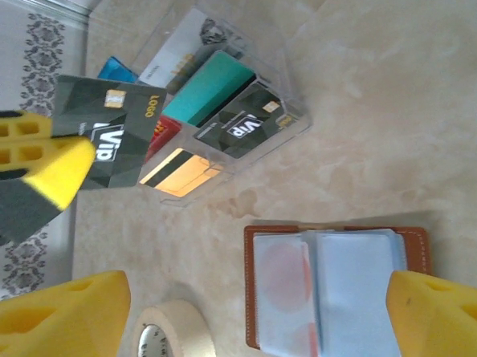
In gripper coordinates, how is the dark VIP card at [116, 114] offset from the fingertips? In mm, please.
left by 78, up by 23, forward by 102
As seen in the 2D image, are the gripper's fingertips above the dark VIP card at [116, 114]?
no
